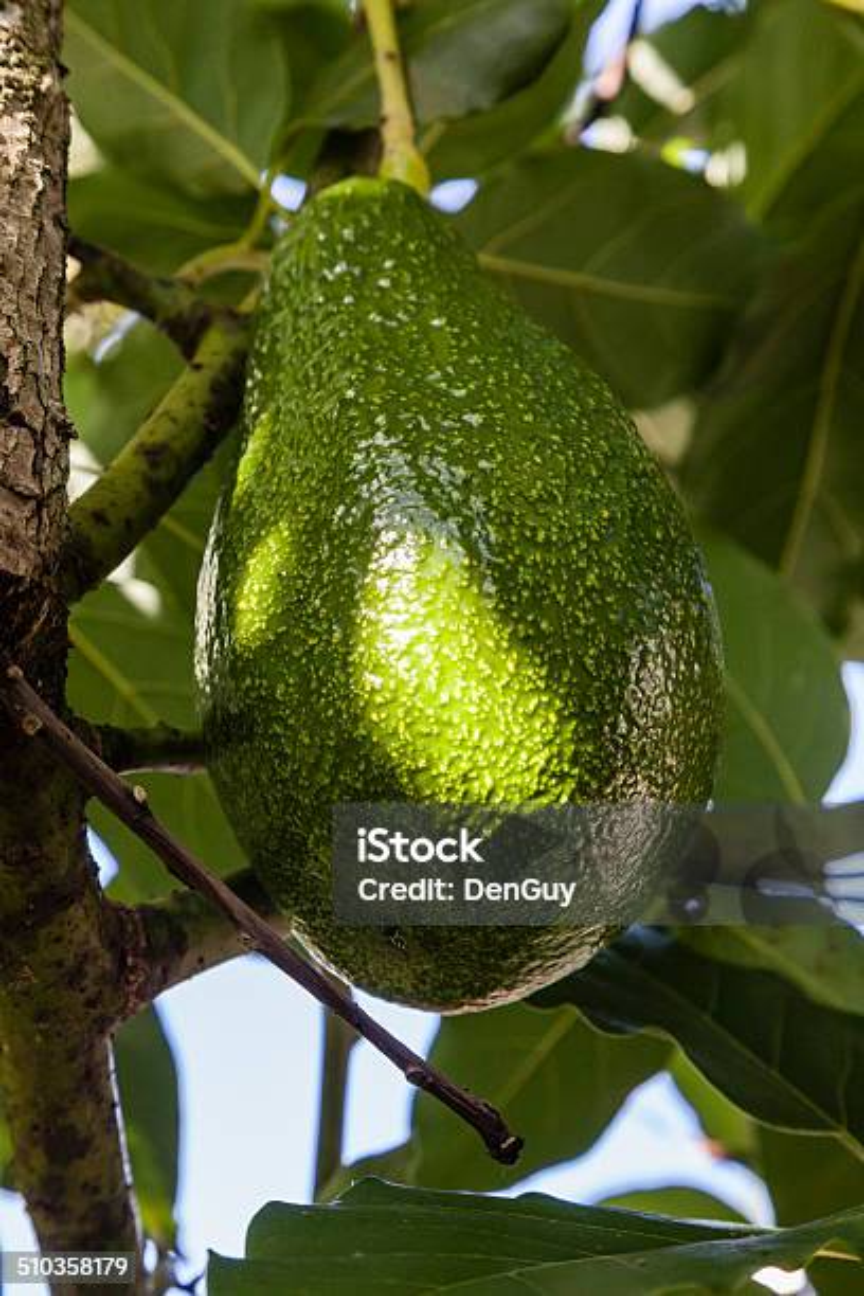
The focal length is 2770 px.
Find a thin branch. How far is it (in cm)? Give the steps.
Location: (157, 460)
Edges: (64, 591), (246, 322)
Span in the image = √((246 - 64)² + (591 - 322)²) = 325 px
True span ≈ 4.9 cm
Depth = focal length × true span / span in the image = 2770 × 4.9 / 325 = 41.8 cm
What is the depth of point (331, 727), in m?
0.38
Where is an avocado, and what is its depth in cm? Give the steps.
Location: (439, 591)
Edges: (382, 185), (496, 998)
Span in the image = √((496 - 382)² + (998 - 185)²) = 821 px
True span ≈ 11.5 cm
Depth = focal length × true span / span in the image = 2770 × 11.5 / 821 = 38.8 cm
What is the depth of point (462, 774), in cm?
37.4
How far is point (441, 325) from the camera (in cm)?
41.7
